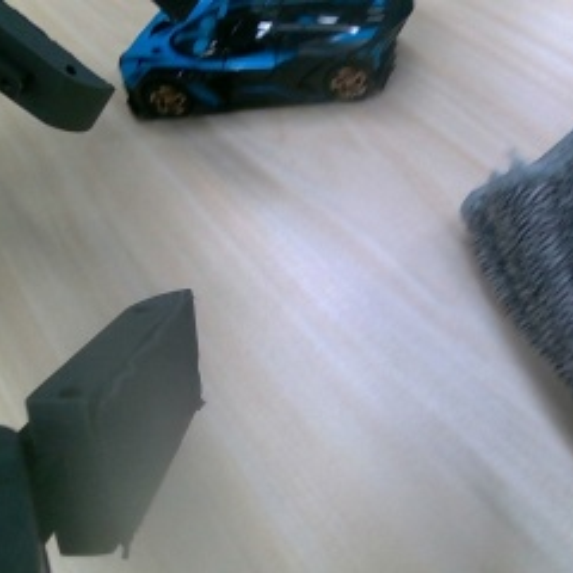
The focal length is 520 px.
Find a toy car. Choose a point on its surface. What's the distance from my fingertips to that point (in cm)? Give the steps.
Where the fingertips would meet: at (390, 325), depth ≈ 11.2 cm
Toy car: at (225, 53), depth ≈ 24.2 cm
Forward = object depth - fingertip depth = 24.2 - 11.2 = 13.0 cm
Right of the fingertips ≈ -6.7 cm
Down from the fingertips ≈ -11.8 cm
Distance = √(forward² + right² + down²) = √(13.0² + (-6.7)² + (-11.8)²) = 18.8 cm
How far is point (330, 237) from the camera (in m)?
0.211
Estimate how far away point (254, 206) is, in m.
0.224
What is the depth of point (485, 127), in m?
0.232
